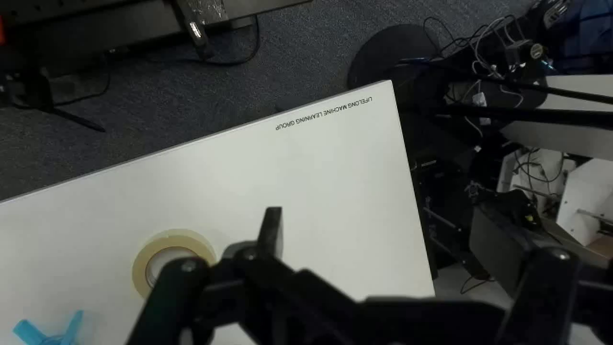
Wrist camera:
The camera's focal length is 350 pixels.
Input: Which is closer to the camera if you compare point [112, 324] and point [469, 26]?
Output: point [112, 324]
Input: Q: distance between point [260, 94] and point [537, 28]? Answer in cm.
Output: 87.8
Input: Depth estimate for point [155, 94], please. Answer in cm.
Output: 114.9
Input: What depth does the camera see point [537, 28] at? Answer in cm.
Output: 104.7
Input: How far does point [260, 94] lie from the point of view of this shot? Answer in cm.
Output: 121.8
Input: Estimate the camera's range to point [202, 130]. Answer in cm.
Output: 120.4
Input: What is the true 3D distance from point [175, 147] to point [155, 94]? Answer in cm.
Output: 75.9
